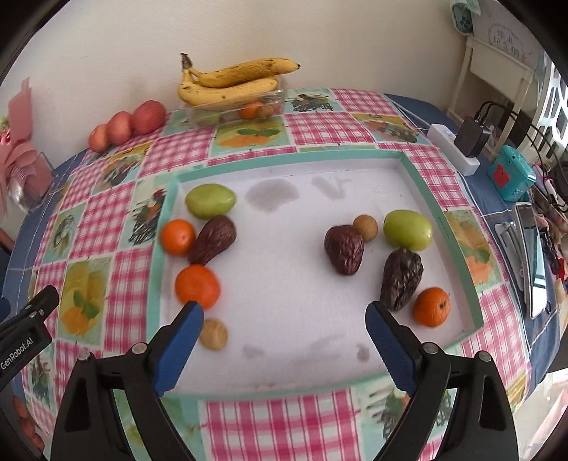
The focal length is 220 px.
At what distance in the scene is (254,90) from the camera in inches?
11.05

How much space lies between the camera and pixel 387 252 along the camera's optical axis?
0.640 ft

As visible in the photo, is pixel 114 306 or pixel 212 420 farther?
pixel 114 306

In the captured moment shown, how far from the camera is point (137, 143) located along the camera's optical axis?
13.23 inches

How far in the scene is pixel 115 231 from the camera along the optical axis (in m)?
0.23

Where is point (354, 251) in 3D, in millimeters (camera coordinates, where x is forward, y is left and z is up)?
(172, -59, -6)

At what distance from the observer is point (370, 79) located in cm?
37.8

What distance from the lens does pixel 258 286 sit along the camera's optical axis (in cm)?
18.6

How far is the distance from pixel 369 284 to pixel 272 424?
14.6 centimetres

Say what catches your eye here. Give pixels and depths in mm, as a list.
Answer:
- green fruit (210, 200): 196 mm
- power strip (454, 149): 257 mm
- wrinkled brown date (214, 239): 182 mm
- small tan fruit (214, 334): 148 mm
- orange (431, 306): 142 mm

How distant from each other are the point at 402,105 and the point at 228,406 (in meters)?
0.59

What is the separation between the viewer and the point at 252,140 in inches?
11.29

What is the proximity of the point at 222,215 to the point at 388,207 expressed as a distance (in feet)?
0.58

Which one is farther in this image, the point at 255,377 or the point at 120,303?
the point at 120,303

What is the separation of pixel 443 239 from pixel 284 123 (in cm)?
28.2

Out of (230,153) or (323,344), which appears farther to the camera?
(230,153)

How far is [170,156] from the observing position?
28.5 cm

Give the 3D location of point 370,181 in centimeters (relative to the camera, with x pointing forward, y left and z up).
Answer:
(24.2, -10.6, 7.6)
